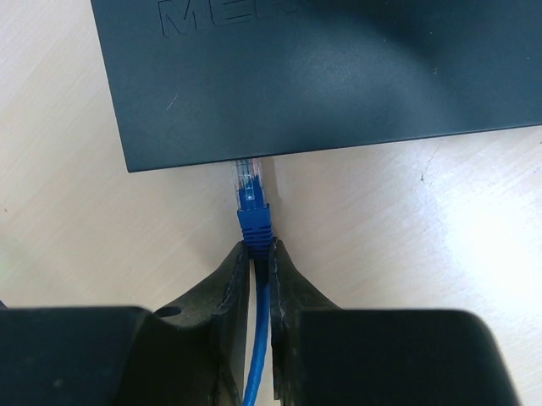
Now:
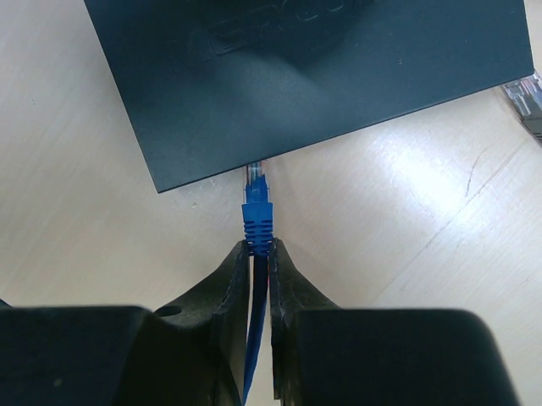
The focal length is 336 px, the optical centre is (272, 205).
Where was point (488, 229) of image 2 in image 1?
out of view
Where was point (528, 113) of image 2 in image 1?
out of view
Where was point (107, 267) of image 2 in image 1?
out of view
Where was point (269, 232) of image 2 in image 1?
moved
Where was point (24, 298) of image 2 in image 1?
out of view
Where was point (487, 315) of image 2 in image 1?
out of view
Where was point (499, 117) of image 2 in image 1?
out of view
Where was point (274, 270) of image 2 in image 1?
on the gripper
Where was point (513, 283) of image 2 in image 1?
out of view
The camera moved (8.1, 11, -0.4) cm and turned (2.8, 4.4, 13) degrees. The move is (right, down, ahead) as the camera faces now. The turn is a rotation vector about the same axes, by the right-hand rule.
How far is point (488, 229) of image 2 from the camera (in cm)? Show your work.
In image 1: out of view, so can't triangulate
Depth: about 16.5 cm
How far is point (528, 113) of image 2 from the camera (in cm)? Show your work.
In image 1: out of view, so can't triangulate
Depth: about 15.3 cm
